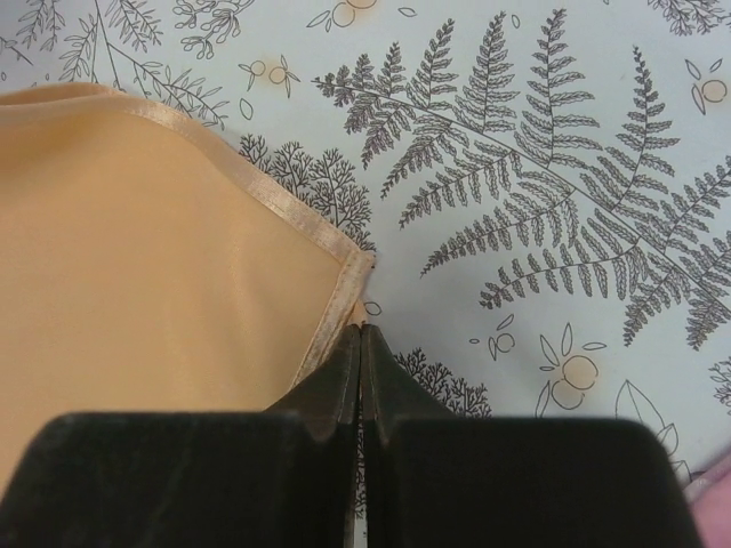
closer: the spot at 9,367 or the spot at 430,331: The spot at 430,331
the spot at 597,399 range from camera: 139 mm
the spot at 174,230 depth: 168 mm
